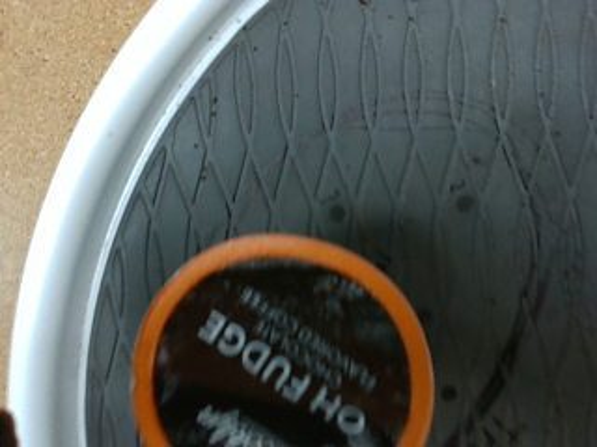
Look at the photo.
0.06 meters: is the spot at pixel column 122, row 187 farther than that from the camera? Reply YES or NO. YES.
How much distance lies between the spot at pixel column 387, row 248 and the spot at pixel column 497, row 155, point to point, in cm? About 3 centimeters apart.
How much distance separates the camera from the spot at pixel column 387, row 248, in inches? About 5 inches from the camera.
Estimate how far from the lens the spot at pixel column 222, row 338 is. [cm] Its depth is about 10 centimeters.
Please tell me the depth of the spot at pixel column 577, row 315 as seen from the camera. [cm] The camera is 13 centimeters from the spot at pixel column 577, row 315.
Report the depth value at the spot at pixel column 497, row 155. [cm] It's about 13 centimeters away.
